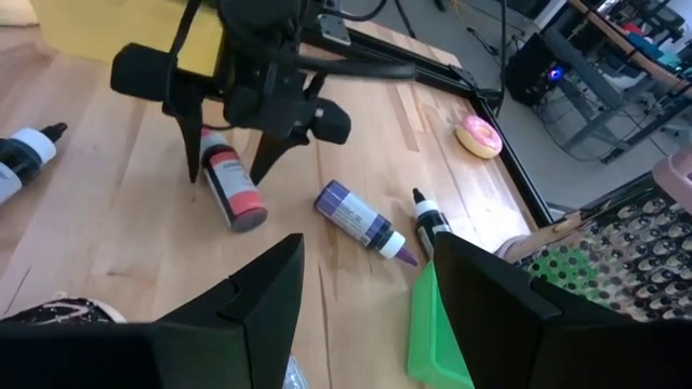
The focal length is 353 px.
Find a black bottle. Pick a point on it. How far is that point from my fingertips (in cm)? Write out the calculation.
Where the fingertips would meet: at (379, 251), depth ~ 10.9 cm
Black bottle: at (434, 221), depth ~ 39.0 cm
Forward = object depth - fingertip depth = 39.0 - 10.9 = 28.1 cm
Right of the fingertips ~ 8.8 cm
Down from the fingertips ~ 1.4 cm
Total distance = sqrt(forward**2 + right**2 + down**2) = sqrt(28.1**2 + 8.8**2 + 1.4**2) = 29.5 cm
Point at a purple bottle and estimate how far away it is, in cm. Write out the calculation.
Position in the image: (362, 221)
Opposite edges: (321, 191), (416, 262)
Size in the image = sqrt((416 - 321)**2 + (262 - 191)**2) = 119 px
Real size ~ 12.1 cm
Depth = focal length * real size / size in the image = 353 * 12.1 / 119 = 35.9 cm
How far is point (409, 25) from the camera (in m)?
3.385
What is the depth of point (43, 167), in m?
0.278
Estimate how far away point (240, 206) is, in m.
0.297
